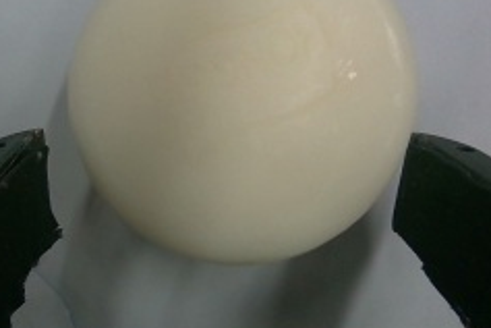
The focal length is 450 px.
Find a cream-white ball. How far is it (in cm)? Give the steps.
Pixel: (241, 75)
Opposite edges: (69, 92), (413, 92)
Span in the image = 413 - 69 = 344 px
Real span: about 6.2 cm
Distance from the camera = focal length * real span / span in the image = 450 * 6.2 / 344 = 8.1 cm
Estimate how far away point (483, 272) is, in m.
0.070
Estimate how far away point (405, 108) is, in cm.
7.9
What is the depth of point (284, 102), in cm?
7.8
